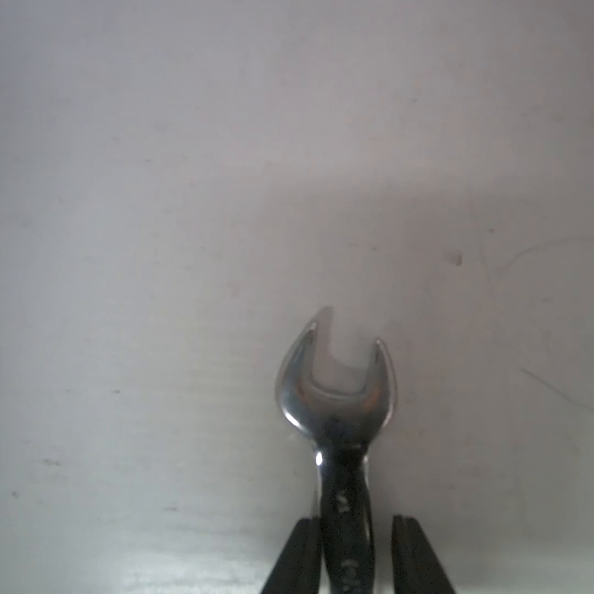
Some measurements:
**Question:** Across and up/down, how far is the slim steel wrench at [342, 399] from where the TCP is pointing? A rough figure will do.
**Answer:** Roughly 0 cm to the left and 3 cm up.

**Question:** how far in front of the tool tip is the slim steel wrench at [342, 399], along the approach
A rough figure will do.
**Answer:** Estimated 1 cm.

